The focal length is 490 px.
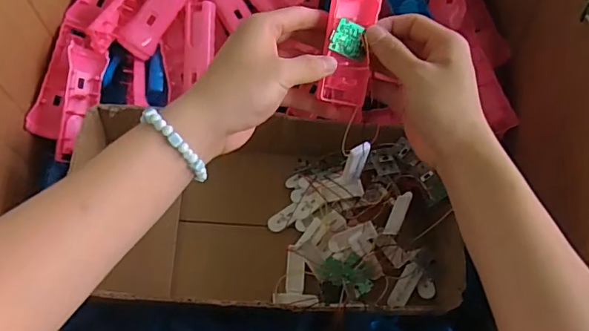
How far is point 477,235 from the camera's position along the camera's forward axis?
0.338m

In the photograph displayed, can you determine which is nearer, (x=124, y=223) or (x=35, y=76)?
(x=124, y=223)

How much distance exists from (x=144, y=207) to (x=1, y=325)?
0.328ft

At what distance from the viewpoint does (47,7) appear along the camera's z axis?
644mm

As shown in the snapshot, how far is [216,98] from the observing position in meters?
0.326

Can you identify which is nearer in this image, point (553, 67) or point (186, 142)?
point (186, 142)

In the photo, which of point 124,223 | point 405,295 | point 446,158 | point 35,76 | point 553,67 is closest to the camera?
point 124,223

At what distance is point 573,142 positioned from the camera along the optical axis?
1.455ft

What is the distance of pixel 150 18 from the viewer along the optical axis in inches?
26.61

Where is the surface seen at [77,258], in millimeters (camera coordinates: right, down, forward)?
(-128, 55, 290)

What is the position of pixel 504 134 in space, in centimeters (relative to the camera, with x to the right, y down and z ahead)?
(28.1, -4.1, 65.3)

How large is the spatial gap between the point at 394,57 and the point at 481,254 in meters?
0.156

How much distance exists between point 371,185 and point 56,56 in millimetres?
453

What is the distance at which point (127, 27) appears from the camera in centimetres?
67.4

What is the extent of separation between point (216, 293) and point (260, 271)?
0.056 metres

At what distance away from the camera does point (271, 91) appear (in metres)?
0.340

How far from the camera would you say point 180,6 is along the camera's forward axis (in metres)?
0.686

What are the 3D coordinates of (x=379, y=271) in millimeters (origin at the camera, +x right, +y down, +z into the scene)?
(98, 123, 564)

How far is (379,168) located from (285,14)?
0.908 feet

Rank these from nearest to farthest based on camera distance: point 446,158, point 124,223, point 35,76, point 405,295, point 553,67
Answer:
point 124,223 → point 446,158 → point 553,67 → point 405,295 → point 35,76

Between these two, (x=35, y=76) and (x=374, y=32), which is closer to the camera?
(x=374, y=32)

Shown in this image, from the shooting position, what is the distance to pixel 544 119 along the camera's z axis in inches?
20.78

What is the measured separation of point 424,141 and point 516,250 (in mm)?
104
